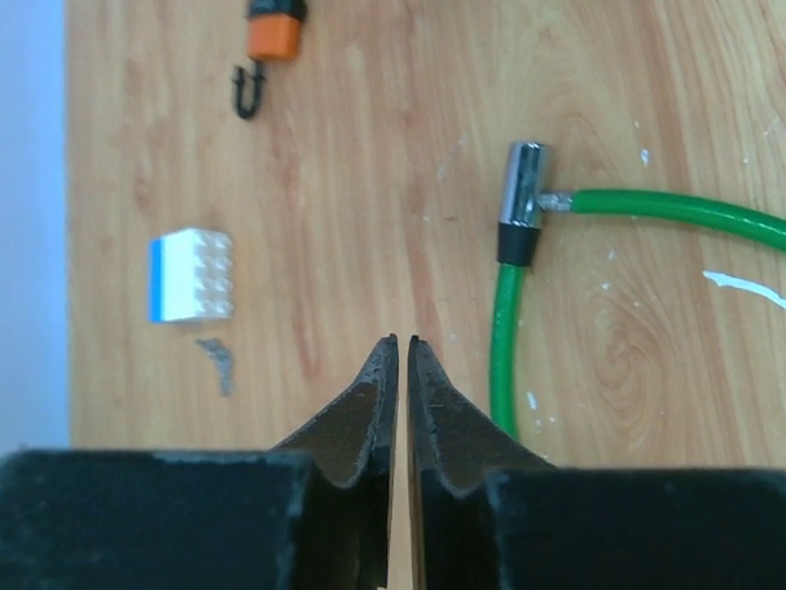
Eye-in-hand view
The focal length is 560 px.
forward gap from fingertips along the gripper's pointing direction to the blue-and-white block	18.7 cm.
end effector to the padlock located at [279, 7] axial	30.3 cm.
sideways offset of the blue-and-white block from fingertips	Left by 15.5 cm.
